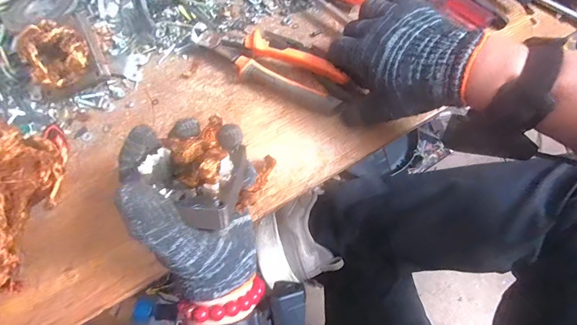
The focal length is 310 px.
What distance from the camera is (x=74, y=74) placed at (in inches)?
13.33

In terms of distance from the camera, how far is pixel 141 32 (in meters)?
0.404

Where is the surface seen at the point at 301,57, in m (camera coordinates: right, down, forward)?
(0.015, -0.117, 0.349)

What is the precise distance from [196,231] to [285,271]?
9.51 inches

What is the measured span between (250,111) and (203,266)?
19.1cm

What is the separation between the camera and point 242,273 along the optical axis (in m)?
0.260

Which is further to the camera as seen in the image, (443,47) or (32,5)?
(32,5)

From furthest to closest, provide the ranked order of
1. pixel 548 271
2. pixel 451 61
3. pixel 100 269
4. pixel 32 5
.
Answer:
pixel 32 5, pixel 548 271, pixel 100 269, pixel 451 61

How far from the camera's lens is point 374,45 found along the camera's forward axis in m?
0.283

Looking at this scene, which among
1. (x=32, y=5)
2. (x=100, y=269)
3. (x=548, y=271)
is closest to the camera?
(x=100, y=269)

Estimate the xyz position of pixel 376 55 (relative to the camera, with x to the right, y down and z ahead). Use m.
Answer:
(0.079, -0.095, 0.279)

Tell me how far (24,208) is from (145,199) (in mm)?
186

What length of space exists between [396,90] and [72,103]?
36.1 centimetres

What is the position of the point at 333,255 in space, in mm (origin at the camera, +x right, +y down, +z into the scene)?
(63, 129, 438)

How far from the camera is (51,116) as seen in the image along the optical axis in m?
0.362

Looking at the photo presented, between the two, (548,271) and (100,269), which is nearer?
(100,269)

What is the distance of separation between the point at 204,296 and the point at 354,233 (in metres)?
0.244

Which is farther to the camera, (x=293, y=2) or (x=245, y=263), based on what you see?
(x=293, y=2)

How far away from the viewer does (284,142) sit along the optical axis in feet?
1.139

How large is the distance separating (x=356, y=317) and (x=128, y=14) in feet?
1.613

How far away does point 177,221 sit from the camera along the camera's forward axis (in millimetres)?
214

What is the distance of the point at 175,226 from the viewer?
213 mm

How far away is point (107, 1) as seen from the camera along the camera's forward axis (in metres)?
0.412
